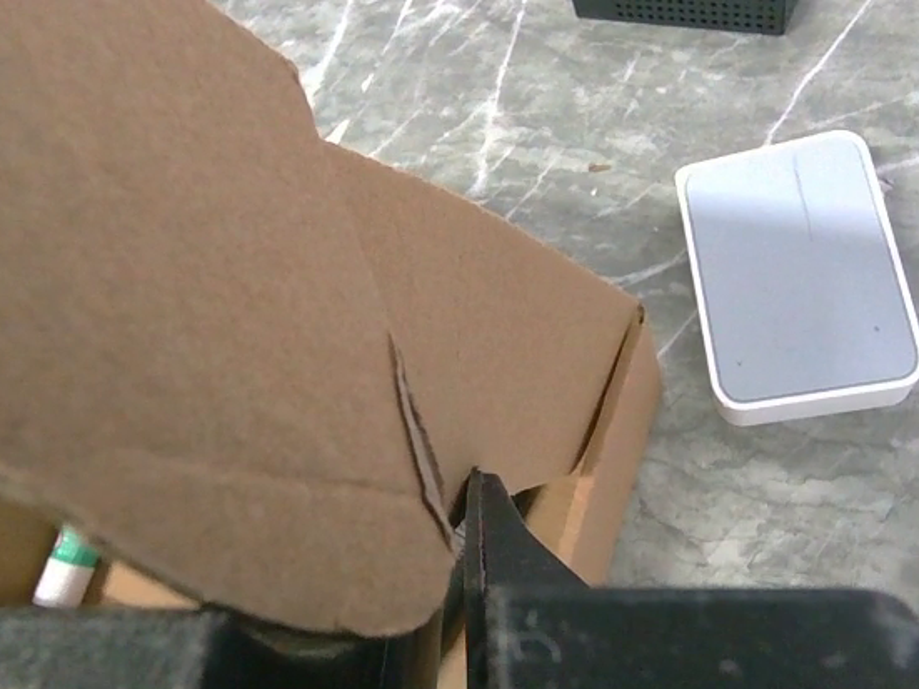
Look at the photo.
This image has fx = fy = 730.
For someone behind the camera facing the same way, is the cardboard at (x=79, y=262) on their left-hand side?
yes
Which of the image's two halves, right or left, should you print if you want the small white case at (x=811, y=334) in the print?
right
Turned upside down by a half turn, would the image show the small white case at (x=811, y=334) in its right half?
no
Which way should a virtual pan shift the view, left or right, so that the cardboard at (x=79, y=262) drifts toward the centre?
left
